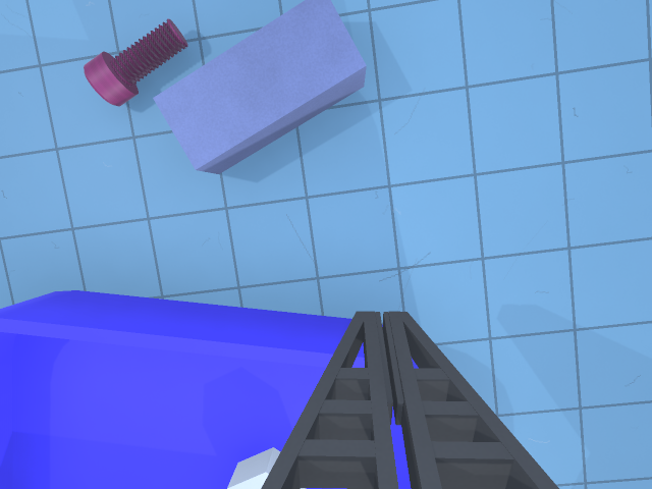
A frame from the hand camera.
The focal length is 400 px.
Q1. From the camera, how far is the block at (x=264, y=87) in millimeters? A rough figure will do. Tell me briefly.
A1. 142 millimetres or so.

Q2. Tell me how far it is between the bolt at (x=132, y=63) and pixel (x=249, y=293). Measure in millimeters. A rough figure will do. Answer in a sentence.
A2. It's about 104 millimetres.

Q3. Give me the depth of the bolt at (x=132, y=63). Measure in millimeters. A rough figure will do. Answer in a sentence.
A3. I'd say 157 millimetres.

